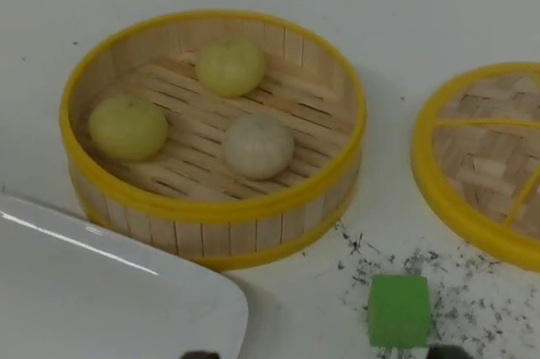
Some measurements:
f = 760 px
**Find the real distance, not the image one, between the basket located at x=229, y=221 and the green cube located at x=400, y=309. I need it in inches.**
4.9 in

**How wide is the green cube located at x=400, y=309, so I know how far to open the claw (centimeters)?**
3.9 cm

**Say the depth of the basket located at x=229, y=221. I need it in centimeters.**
49.5 cm

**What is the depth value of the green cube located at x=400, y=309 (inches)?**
18.7 in

